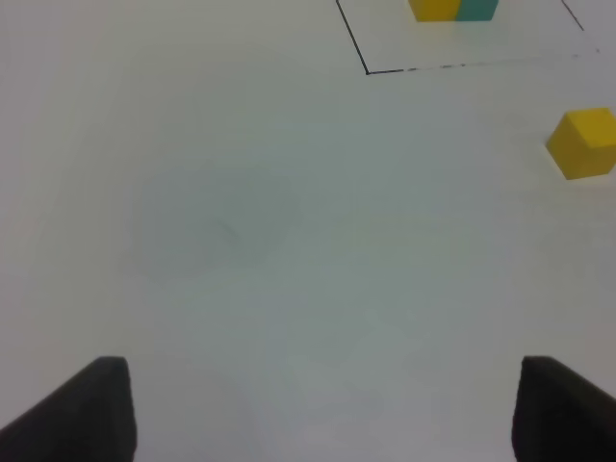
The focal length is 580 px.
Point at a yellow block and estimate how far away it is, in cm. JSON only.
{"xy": [582, 143], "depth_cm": 43.9}
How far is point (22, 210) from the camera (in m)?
0.40
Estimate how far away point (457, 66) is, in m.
0.53
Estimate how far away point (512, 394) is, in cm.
10.6
